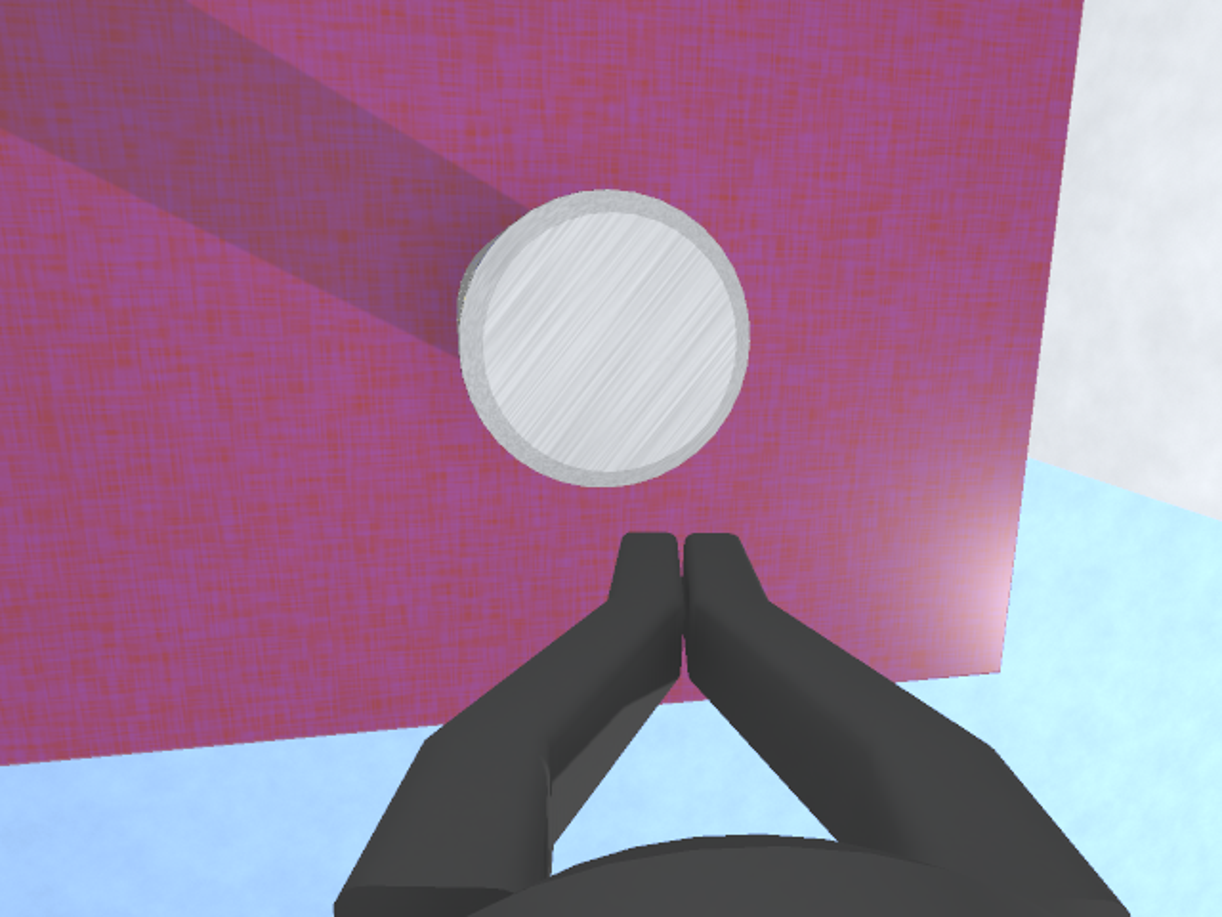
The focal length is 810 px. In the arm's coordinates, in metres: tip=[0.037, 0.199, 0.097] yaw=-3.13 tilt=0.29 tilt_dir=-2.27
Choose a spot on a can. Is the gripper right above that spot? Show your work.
Can: pixel (602, 337)
Spot straight below the gripper: (555, 406)
Error right in the image ≈ -0.009 m, after correcting for the viewing angle (in raw pixels, the point is right of the landing spot)
Error up in the image ≈ 0.034 m
Image right, in the arm's axes = (cos(yaw), sin(yaw)) = (cos(-3.13), sin(-3.13)) = (-1.000, -0.012)
Image up, in the arm's axes = (-sin(yaw), cos(yaw)) = (0.012, -1.000)
Move = error right * image right + error up * image up = -0.009 * (-1.000, -0.012) + 0.034 * (0.012, -1.000) = (0.009, -0.034) m
New position = tip + move = (0.037, 0.199) + (0.009, -0.034) = (0.046, 0.165) m
Distance to move = sqrt(0.009^2 + (-0.034)^2) = 0.035 m
Lined up (within 0.02 m)? 0.035 >= 0.02, so no
